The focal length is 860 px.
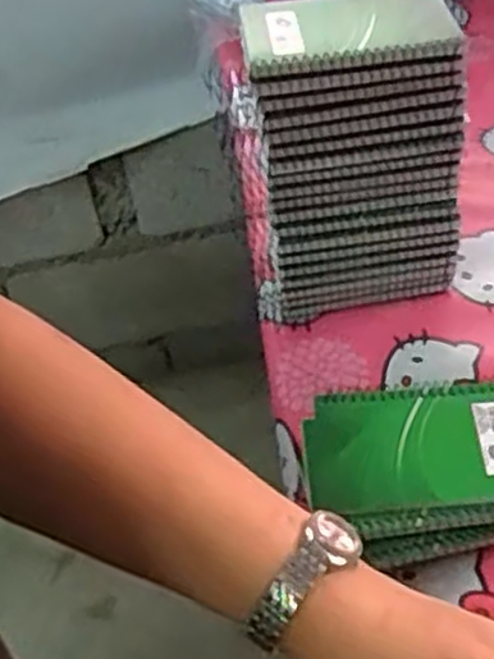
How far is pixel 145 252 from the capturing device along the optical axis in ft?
4.326

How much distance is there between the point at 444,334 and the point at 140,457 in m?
0.294

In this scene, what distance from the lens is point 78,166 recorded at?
1.169 metres

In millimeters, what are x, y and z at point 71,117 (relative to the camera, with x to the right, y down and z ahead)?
(-231, -285, 1148)

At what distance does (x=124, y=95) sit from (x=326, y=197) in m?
0.641

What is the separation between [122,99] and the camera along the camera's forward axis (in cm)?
113.8

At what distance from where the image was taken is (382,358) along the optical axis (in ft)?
2.037

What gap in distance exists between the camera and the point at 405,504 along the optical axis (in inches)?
19.87

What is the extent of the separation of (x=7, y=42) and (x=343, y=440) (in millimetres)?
802

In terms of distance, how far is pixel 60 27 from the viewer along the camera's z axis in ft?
3.572

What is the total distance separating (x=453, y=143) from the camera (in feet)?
1.810

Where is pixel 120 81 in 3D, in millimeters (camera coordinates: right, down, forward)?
(-164, -330, 1129)

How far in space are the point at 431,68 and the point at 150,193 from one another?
78.7 cm

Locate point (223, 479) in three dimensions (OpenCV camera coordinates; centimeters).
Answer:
(-0.9, 6.7, 41.4)

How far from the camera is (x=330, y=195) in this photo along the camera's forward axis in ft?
1.879

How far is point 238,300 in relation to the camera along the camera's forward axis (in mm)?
1322
